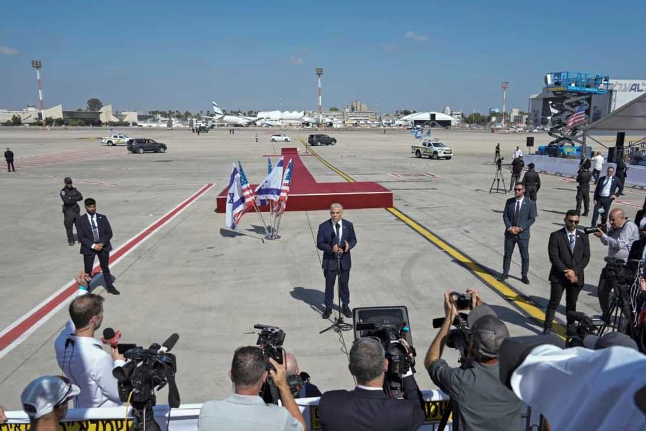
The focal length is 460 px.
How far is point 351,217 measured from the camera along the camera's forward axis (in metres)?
14.8

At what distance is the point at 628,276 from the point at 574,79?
3819cm

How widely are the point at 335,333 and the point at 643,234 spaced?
4.50m

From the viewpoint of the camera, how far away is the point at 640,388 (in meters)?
1.09

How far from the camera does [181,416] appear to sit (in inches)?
131

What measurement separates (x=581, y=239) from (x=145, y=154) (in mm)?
41779

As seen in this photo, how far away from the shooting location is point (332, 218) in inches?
294

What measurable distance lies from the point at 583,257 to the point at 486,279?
104 inches

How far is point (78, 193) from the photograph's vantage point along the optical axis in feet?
39.5

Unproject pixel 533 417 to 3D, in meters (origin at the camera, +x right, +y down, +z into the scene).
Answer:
(1.58, 1.52, 3.44)

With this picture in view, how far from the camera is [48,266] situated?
10273 mm

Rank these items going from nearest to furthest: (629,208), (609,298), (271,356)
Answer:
(271,356) < (609,298) < (629,208)

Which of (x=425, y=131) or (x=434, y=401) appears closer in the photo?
(x=434, y=401)

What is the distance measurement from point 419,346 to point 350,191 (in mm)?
10425

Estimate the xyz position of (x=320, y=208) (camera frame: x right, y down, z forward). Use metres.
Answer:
(-0.09, -0.23, 15.97)

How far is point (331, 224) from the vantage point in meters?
7.48

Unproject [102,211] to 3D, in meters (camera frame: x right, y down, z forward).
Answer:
(-7.77, -0.15, 16.19)

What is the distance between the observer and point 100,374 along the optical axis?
361cm

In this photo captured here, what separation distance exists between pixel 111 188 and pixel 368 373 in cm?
2142

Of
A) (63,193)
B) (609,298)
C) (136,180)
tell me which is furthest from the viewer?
(136,180)

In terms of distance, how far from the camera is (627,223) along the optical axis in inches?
281

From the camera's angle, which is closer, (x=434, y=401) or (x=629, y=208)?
(x=434, y=401)
